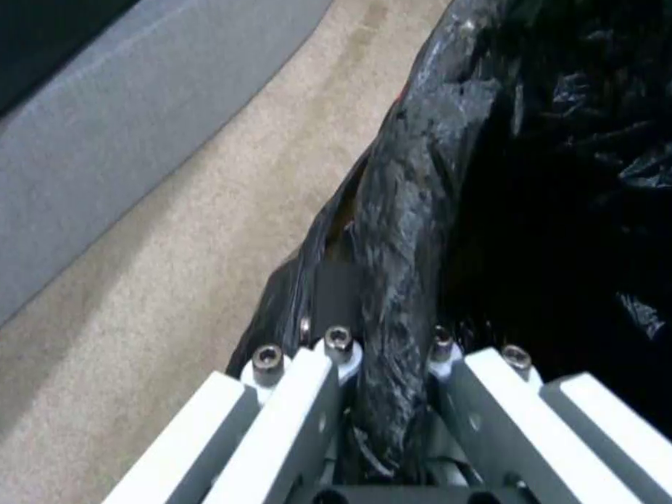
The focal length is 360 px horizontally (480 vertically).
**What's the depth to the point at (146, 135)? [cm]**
It's 49.1 centimeters away.

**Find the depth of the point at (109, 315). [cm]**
I'd estimate 45.4 centimeters.

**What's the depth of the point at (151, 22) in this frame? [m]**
Close to 0.440 meters.

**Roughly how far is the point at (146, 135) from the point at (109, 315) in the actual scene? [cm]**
They're about 19.0 centimeters apart.

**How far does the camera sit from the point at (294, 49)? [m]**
Somewhere near 0.712 meters.

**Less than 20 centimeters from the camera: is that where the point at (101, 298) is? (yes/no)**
No.

